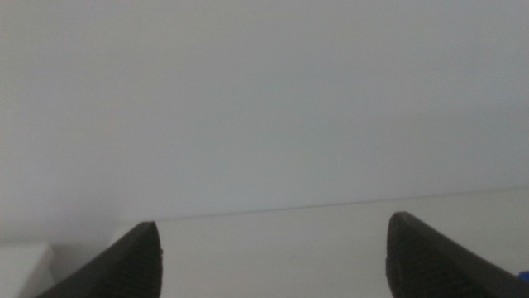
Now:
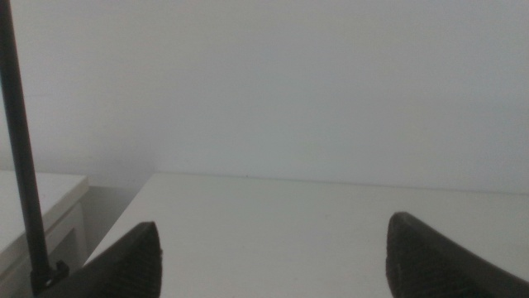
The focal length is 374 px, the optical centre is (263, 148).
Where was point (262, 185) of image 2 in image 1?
[231, 226]
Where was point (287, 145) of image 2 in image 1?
[249, 184]
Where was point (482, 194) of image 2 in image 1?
[438, 197]
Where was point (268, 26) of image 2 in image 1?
[209, 79]
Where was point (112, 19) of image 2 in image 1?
[42, 96]
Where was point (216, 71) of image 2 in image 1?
[165, 129]
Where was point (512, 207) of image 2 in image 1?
[465, 210]
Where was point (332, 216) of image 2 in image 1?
[301, 257]
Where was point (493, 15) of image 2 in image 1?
[434, 35]
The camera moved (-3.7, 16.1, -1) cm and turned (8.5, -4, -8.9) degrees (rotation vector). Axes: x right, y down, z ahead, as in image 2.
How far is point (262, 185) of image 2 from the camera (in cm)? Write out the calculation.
In image 1: (231, 226)
Lens distortion: small
Without the rotation = (231, 226) rotated by (-8.5, 4, 8.9) degrees = (240, 281)
Disparity in y = 281 - 185 = 96 px
Pixels from centre = 281 - 148 = 133 px
Depth = (focal length * move down - pixels from centre * move ahead) / disparity = (374 * 16.1 - 133 * (-1)) / 96 = (6021.4 - (-133)) / 96 = 6154.4 / 96 = 64.1 cm
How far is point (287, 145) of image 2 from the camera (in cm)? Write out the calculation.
In image 1: (249, 184)
Lens distortion: small
Without the rotation = (249, 184) rotated by (-8.5, 4, 8.9) degrees = (265, 240)
Disparity in y = 240 - 145 = 95 px
Pixels from centre = 240 - 148 = 92 px
Depth = (focal length * move down - pixels from centre * move ahead) / disparity = (374 * 16.1 - 92 * (-1)) / 95 = (6021.4 - (-92)) / 95 = 6113.4 / 95 = 64.4 cm
